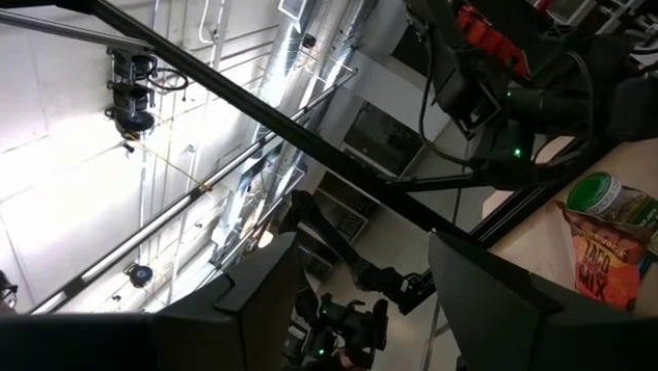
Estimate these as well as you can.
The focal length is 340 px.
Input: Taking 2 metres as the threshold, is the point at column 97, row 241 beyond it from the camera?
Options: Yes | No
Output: Yes
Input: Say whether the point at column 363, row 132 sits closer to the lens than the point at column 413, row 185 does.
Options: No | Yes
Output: No
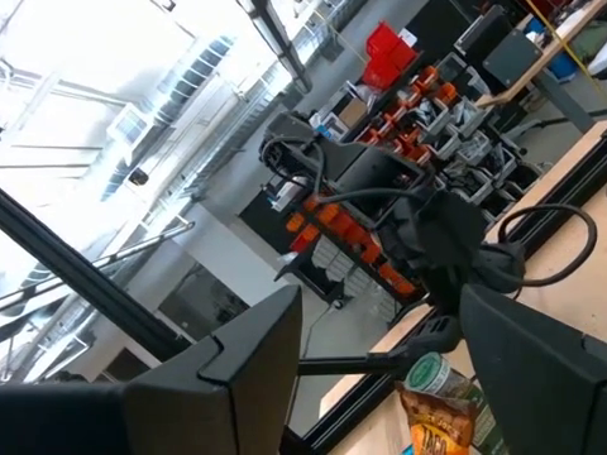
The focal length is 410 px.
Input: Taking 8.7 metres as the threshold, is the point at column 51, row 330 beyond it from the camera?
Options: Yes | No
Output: No
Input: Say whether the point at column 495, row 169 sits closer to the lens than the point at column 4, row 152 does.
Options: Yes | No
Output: Yes
